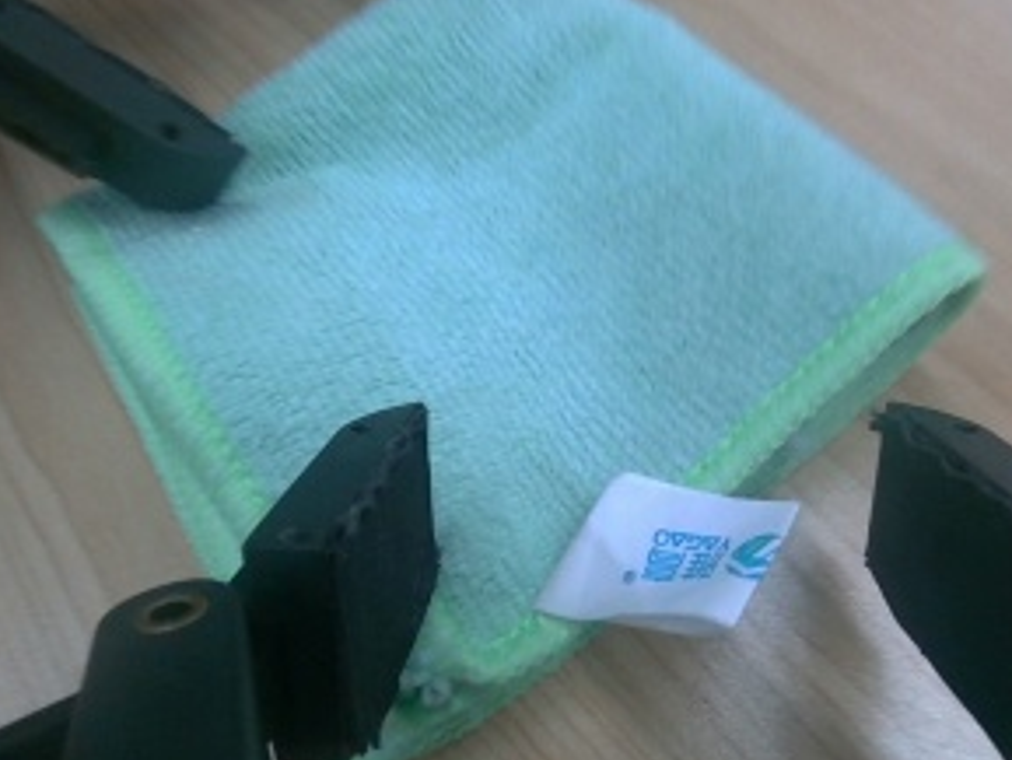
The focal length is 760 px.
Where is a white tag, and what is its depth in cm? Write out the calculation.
Position in the image: (667, 562)
Opposite edges: (576, 542), (762, 574)
Apparent span = sqrt((762 - 576)^2 + (574 - 542)^2) = 189 px
Physical span: about 2.3 cm
Distance = focal length * physical span / apparent span = 760 * 2.3 / 189 = 9.2 cm
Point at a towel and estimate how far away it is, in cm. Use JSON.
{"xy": [541, 236], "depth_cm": 13.4}
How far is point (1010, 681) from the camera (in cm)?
7.3
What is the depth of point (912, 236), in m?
0.121
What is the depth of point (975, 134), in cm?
16.3
